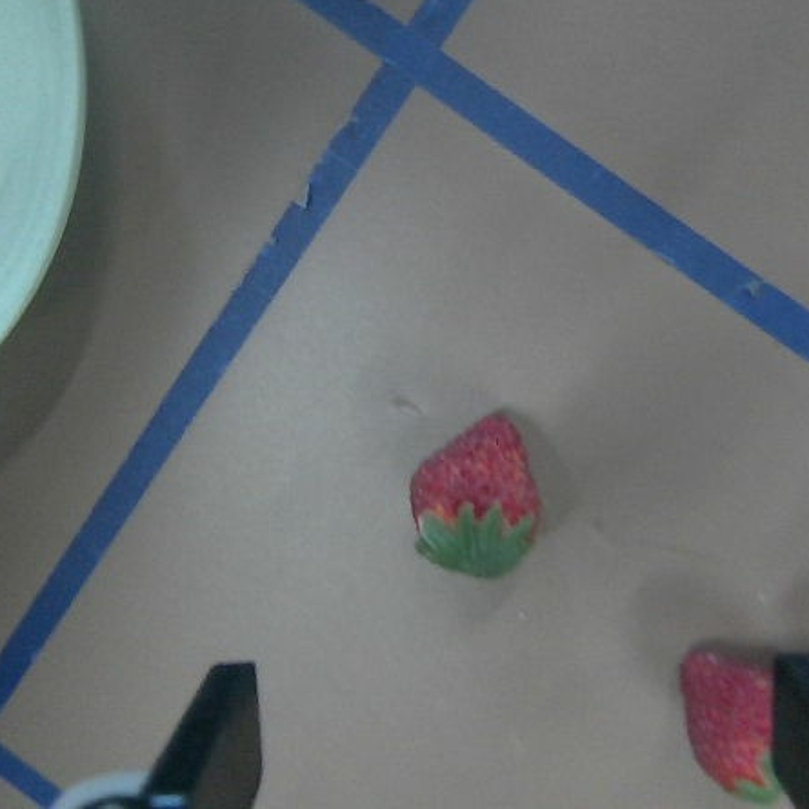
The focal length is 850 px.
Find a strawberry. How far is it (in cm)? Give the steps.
Pixel: (473, 491)
Endpoints: (466, 431), (484, 577)
Size in pixels = √((484 − 466)² + (577 − 431)²) = 147 px
Physical size ≈ 3.4 cm
Distance from the camera = focal length × physical size / size in pixels = 850 × 3.4 / 147 = 19.7 cm
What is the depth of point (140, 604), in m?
0.23
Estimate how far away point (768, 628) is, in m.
0.21
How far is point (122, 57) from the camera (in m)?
0.21
